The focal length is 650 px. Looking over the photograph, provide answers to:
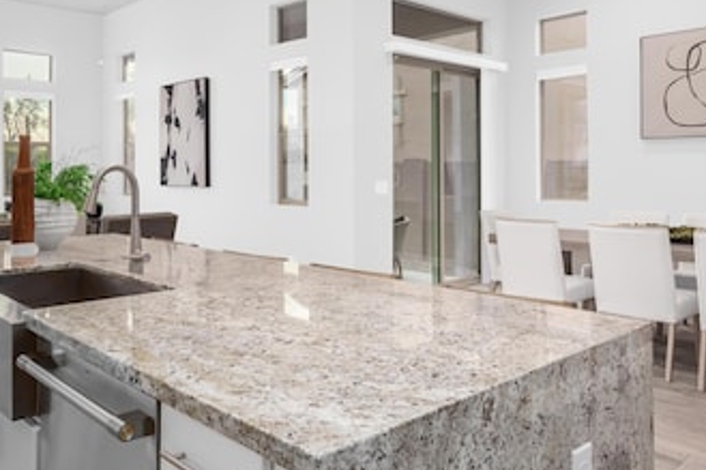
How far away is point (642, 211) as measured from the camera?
5.90m

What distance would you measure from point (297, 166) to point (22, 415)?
4634 millimetres

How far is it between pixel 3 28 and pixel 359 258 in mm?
5756

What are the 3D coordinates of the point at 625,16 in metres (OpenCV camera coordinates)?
(2.46, -2.04, 6.24)

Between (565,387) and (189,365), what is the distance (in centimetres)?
71

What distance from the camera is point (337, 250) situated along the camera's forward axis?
558 centimetres

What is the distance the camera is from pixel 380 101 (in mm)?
5628

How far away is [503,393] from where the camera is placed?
3.82ft

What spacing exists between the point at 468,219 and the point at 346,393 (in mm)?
6194

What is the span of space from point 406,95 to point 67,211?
4.18 metres

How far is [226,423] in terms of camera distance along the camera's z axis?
37.1 inches

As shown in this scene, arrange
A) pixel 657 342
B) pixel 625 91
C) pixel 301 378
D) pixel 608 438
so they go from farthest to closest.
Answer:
pixel 625 91 → pixel 657 342 → pixel 608 438 → pixel 301 378

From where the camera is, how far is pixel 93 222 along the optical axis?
5.39 meters

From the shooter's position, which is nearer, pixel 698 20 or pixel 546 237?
pixel 546 237

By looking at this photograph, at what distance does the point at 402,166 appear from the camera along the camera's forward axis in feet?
20.4

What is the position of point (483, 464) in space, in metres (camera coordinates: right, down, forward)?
(0.20, 0.36, 1.12)

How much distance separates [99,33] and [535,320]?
8.59 meters

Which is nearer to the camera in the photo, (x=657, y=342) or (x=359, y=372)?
(x=359, y=372)

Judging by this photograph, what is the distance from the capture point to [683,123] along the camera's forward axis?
5.97 m

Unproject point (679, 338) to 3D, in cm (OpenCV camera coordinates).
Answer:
(230, 71, 519)

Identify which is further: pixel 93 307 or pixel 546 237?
pixel 546 237

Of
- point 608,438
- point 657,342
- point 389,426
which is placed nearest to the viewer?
point 389,426

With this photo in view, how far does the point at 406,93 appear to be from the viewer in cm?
618
